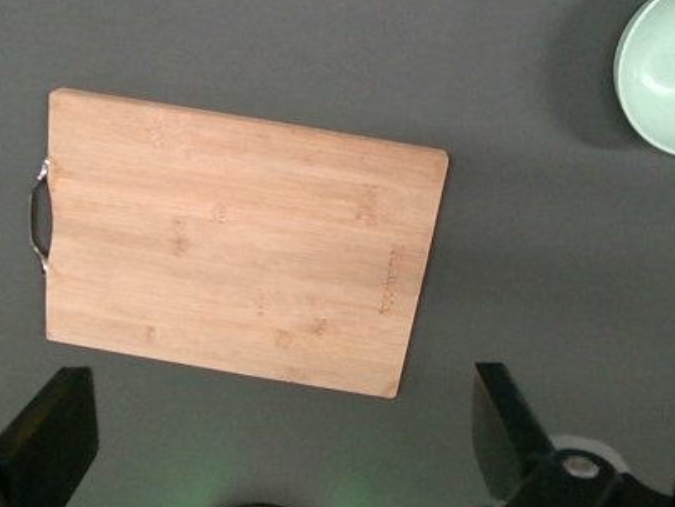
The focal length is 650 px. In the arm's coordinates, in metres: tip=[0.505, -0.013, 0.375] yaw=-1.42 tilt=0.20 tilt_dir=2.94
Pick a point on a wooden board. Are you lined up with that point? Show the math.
Wooden board: at (224, 242)
Spot straight below the gripper: (345, 112)
Error right in the picture ≈ -0.105 m
Error up in the picture ≈ -0.112 m
Picture right, in the arm's axes = (cos(yaw), sin(yaw)) = (cos(-1.42), sin(-1.42)) = (0.150, -0.989)
Picture up, in the arm's axes = (-sin(yaw), cos(yaw)) = (0.989, 0.150)
Move = error right * picture right + error up * picture up = -0.105 * (0.150, -0.989) + (-0.112) * (0.989, 0.150) = (-0.127, 0.087) m
Target = tip + move = (0.505, -0.013) + (-0.127, 0.087) = (0.378, 0.074) m
Distance to move = sqrt((-0.127)^2 + 0.087^2) = 0.154 m
Lined up (within 0.02 m)? 0.154 >= 0.02, so no
